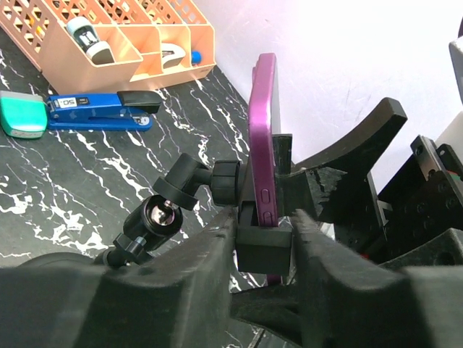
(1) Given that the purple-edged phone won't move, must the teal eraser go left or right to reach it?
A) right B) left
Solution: A)
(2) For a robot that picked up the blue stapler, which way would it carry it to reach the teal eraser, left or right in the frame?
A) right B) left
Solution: B)
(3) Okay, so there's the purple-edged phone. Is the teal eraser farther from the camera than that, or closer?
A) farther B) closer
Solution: A)
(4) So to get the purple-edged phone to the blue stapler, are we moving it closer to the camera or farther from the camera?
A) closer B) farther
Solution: B)
